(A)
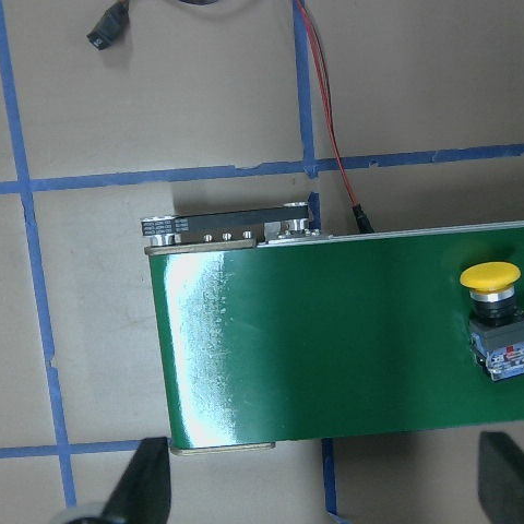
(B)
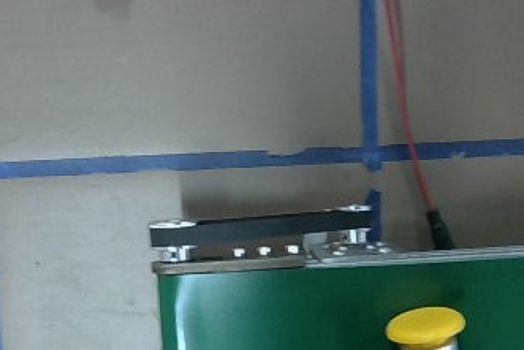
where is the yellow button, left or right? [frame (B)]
Right.
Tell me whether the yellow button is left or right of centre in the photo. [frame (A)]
Right.
